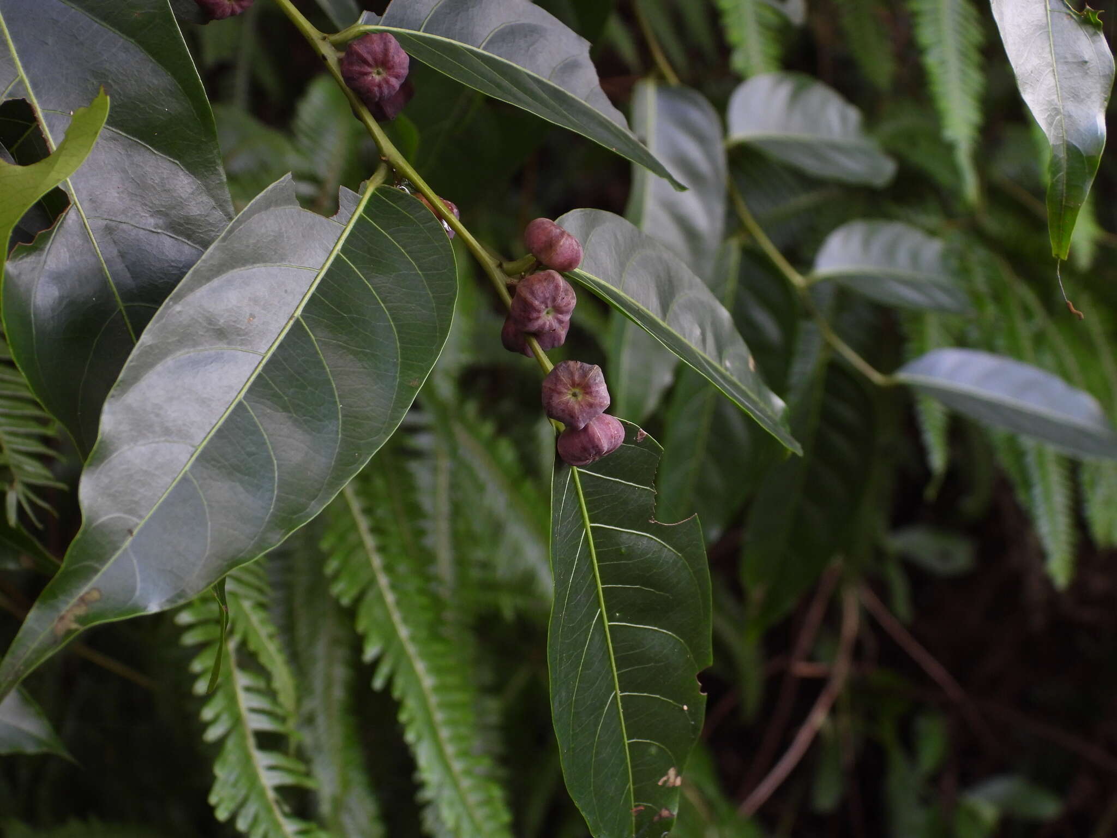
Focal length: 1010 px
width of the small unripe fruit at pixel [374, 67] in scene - 1.3 centimeters
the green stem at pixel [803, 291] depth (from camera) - 31.7 centimeters
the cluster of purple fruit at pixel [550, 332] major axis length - 4.4 centimeters
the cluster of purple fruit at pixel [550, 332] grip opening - 1.7 centimeters
